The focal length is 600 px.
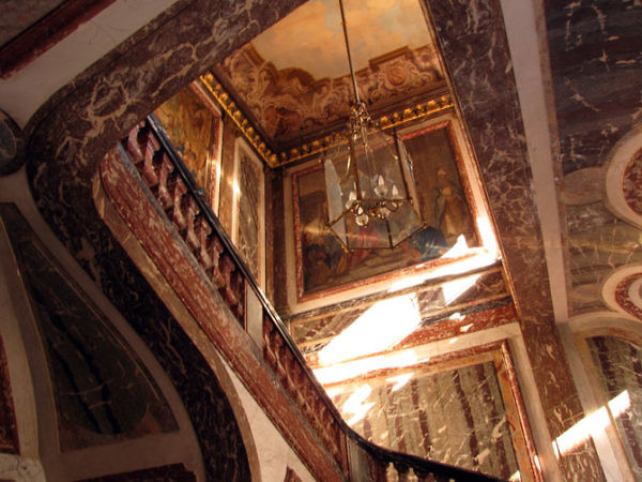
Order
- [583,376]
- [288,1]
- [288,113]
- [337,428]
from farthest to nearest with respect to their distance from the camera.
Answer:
[288,113] > [583,376] > [337,428] > [288,1]

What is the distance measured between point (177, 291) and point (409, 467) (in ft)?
8.45

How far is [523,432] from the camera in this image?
20.4ft

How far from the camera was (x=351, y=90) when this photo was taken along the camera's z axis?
384 inches

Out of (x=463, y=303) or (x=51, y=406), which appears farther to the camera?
(x=463, y=303)

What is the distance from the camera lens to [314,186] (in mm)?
9641

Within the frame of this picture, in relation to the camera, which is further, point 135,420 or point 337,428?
point 337,428

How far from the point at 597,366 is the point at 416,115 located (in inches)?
189

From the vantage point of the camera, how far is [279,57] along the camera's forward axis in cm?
926

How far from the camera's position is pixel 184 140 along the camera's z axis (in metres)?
7.65

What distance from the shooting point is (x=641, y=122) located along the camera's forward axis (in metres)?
4.22

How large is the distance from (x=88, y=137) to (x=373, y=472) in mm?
3703

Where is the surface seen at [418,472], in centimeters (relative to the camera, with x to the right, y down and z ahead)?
(78, 185, 479)

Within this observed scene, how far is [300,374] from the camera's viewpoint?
4.85m

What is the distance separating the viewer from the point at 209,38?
3.08m

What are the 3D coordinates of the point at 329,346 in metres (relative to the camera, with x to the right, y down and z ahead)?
(0.10, 1.35, 7.66)

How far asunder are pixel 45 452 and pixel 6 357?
0.77 metres

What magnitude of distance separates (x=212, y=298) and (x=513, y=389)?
157 inches

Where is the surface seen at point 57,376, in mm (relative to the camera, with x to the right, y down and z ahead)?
(-1831, 939, 4156)

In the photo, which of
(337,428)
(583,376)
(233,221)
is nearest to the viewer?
(337,428)

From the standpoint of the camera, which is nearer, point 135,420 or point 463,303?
point 135,420

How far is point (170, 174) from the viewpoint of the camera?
3.91 metres

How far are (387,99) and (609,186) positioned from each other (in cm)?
547
